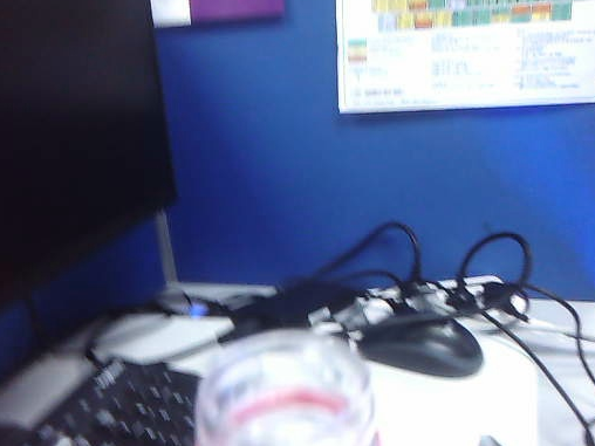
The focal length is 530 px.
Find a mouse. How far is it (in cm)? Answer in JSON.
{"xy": [412, 342], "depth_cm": 46.6}
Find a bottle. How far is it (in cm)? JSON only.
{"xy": [287, 436], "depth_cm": 7.6}
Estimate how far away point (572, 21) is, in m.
0.554
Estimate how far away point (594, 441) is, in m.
0.419
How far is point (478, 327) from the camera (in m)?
0.531
